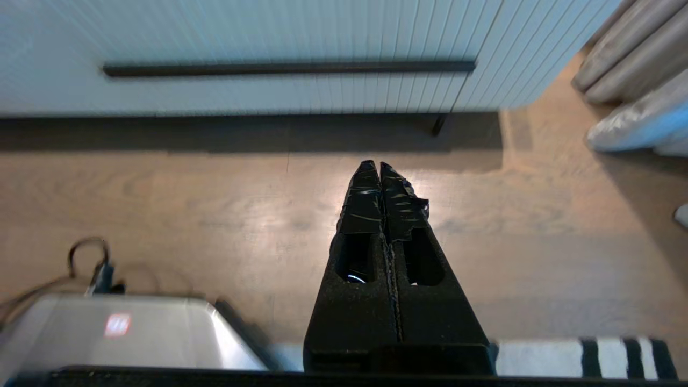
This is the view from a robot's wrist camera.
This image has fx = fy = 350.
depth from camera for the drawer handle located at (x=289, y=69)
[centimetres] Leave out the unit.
54.3

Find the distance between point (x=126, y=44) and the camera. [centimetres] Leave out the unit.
50.7

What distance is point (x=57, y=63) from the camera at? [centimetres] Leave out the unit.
55.0

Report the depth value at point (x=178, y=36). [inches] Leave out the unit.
19.4

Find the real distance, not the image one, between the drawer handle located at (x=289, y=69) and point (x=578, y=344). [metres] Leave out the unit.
0.718

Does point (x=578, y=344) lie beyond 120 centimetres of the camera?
No.

